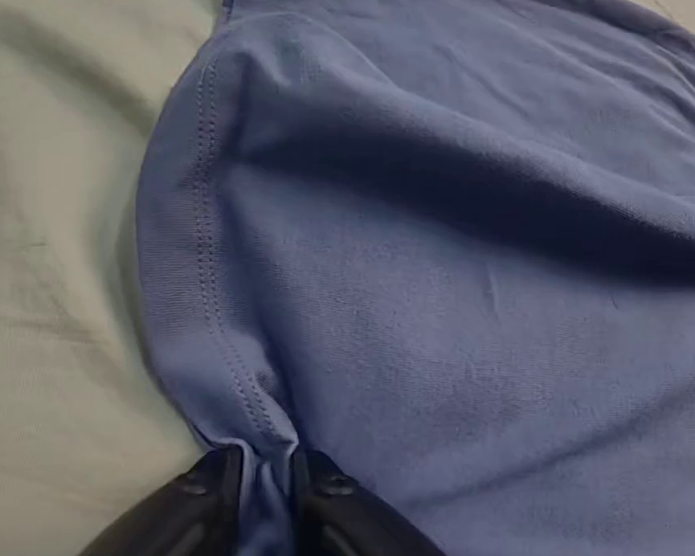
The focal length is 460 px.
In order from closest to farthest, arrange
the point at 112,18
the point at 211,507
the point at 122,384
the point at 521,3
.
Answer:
the point at 211,507 → the point at 122,384 → the point at 112,18 → the point at 521,3

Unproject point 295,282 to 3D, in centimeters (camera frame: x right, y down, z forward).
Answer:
(-1.3, 0.1, 11.5)

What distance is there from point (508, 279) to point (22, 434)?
13.6 cm

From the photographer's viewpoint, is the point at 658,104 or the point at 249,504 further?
the point at 658,104

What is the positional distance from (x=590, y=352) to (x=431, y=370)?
51 mm

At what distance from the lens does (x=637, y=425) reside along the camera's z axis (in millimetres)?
113

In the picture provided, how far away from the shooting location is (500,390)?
112 millimetres

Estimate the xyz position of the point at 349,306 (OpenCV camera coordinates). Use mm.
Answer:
(0, 7, 115)

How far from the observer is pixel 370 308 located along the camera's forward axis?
0.380ft

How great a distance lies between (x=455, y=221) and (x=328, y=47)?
76mm

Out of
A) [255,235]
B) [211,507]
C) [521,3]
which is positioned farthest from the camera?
[521,3]

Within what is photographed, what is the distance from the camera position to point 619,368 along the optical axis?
0.12 m

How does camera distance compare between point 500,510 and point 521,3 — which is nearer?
point 500,510

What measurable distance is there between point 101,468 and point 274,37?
0.466 feet

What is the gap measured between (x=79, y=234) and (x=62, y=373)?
41 mm

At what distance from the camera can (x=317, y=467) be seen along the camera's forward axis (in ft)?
0.31

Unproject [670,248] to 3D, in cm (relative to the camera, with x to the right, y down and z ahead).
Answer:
(11.4, -0.9, 13.6)

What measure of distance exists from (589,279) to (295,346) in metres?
0.09

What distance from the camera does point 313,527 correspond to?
0.08m

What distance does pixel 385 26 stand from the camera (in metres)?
0.17

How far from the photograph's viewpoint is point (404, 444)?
0.340 feet

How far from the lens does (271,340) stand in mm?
111

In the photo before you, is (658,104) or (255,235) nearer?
(255,235)
